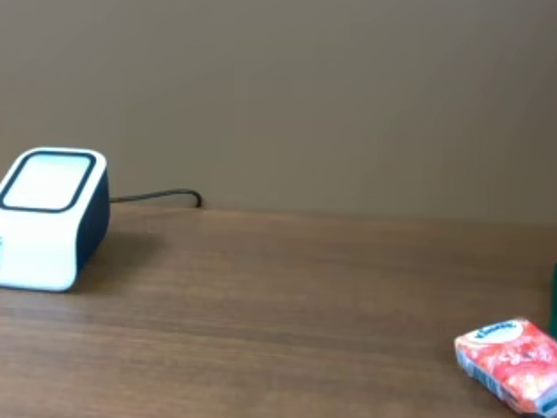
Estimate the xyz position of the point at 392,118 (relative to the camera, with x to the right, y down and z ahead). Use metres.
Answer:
(0.111, -0.089, 0.586)

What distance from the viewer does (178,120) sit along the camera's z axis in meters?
0.597

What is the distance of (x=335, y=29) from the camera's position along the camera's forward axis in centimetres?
55.3

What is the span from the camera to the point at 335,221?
2.026ft

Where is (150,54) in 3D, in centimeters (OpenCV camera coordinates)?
(-12.8, -15.4, 57.1)

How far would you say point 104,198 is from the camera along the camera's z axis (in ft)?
1.725

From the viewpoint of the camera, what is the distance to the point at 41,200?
0.477 meters

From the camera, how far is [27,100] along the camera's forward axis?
0.596 meters

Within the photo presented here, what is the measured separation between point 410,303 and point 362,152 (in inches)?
7.19

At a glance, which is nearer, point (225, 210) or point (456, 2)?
point (456, 2)

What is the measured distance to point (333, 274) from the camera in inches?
20.40

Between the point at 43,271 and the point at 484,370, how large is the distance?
0.339 metres

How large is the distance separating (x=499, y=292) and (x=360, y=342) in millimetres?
148

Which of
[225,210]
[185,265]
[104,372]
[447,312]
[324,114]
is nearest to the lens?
[104,372]

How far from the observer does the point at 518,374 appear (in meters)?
0.358

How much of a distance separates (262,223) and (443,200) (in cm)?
19.1

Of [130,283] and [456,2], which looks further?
[456,2]

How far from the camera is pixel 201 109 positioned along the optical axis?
591mm

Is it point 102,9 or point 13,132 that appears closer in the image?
point 102,9

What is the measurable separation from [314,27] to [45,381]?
1.275 feet

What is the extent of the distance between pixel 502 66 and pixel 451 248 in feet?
0.578

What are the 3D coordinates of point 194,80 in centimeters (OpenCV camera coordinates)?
(-8.5, -12.8, 58.0)

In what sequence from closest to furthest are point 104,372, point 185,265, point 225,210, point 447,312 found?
1. point 104,372
2. point 447,312
3. point 185,265
4. point 225,210
